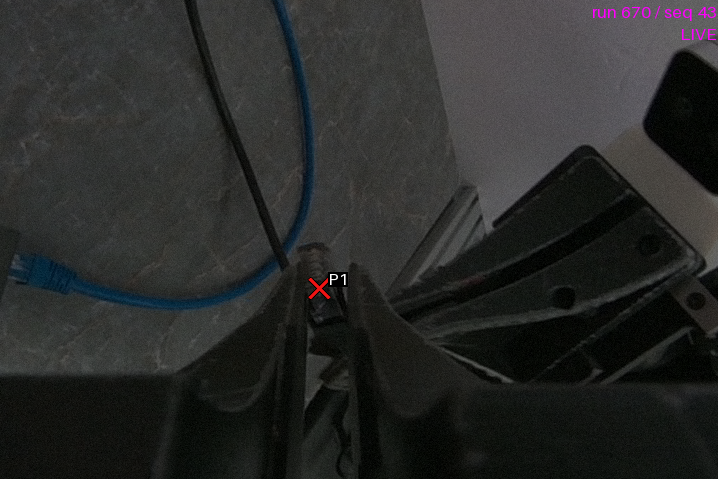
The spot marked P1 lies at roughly 0.148 m from the camera.
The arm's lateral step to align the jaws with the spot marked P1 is 0.002 m to the left.
